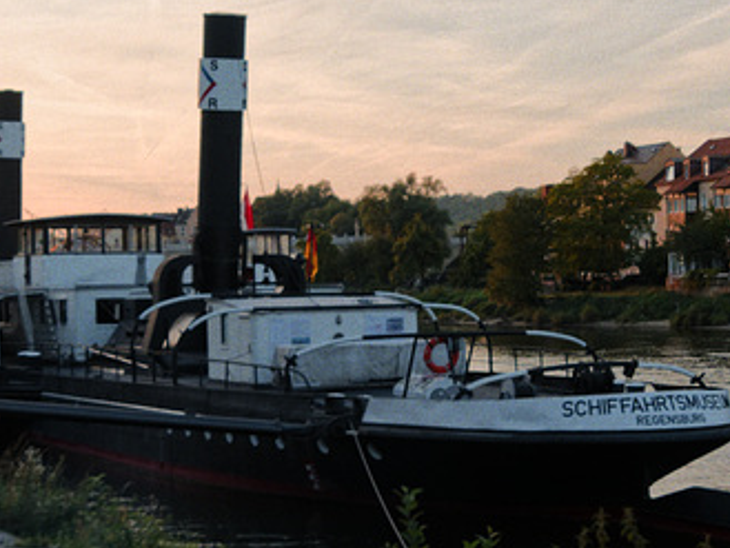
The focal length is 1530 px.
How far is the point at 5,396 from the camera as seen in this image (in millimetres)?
30992

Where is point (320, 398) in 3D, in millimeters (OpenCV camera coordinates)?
(-625, 1797, 22784)

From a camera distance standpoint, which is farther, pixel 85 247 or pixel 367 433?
pixel 85 247

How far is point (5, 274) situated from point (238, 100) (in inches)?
318

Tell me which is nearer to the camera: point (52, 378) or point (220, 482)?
point (220, 482)

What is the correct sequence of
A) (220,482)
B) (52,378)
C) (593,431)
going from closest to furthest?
(593,431) < (220,482) < (52,378)

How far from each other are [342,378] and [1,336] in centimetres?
1395

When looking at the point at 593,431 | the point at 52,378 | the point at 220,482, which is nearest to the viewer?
the point at 593,431

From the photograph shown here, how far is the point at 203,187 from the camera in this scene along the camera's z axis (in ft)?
104

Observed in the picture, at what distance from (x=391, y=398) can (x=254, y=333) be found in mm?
4541

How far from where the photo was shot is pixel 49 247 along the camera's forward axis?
35.1m

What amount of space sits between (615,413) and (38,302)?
18.7m

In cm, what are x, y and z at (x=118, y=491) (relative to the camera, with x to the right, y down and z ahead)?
(-412, 365, 2701)

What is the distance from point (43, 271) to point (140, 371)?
698 cm

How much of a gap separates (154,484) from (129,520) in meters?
12.7

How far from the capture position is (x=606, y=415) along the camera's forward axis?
19.5 metres

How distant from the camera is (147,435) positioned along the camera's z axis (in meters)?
26.5

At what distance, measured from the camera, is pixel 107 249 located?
35.0 m

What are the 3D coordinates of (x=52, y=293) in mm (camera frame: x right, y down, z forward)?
(-6813, 398, 34782)

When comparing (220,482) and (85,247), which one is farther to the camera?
(85,247)

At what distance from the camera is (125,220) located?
114 ft

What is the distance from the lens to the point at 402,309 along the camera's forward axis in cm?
2606

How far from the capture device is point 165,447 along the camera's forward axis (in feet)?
85.3
